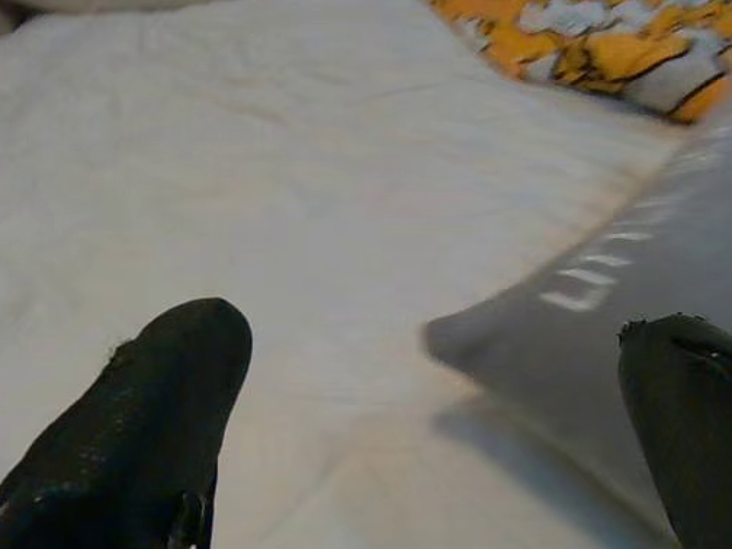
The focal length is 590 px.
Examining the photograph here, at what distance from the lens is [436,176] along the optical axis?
0.524m

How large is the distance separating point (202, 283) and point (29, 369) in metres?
0.118

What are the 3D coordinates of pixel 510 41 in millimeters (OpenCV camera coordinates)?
(184, -296, 757)

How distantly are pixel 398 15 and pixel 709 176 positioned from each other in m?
0.761

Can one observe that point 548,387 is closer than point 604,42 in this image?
Yes

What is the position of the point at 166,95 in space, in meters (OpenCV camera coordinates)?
(-0.236, -0.212, 0.718)

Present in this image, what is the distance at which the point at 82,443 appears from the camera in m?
0.063

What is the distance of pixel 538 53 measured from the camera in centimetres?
70.5

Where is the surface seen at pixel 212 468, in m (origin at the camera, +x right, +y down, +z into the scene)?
(-0.022, 0.028, 0.087)

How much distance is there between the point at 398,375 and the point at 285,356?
0.231ft

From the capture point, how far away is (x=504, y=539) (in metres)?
0.262

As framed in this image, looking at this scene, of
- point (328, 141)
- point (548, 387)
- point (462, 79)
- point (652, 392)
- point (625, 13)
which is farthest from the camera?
point (625, 13)

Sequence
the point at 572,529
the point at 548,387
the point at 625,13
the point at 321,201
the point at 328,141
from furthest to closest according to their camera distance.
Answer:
the point at 625,13
the point at 328,141
the point at 321,201
the point at 572,529
the point at 548,387

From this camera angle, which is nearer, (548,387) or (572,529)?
(548,387)

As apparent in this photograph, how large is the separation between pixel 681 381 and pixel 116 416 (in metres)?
0.074

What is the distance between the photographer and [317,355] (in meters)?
0.360

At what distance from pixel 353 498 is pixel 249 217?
275 mm

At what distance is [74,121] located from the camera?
0.676 metres

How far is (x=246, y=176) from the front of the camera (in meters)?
0.549

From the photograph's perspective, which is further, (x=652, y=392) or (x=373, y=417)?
(x=373, y=417)

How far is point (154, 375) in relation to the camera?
7.4cm

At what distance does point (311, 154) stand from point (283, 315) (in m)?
0.232

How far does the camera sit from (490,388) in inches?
9.71
